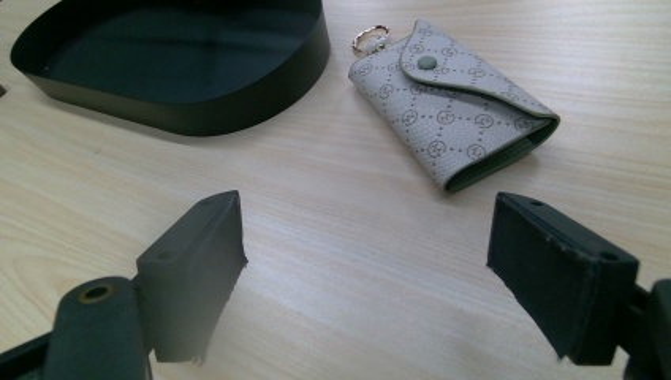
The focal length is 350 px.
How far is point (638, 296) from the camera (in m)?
0.064
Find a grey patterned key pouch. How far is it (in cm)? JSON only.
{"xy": [467, 119], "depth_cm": 16.7}
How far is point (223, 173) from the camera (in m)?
0.205
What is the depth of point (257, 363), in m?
0.142
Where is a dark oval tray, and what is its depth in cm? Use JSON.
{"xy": [193, 67], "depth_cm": 27.3}
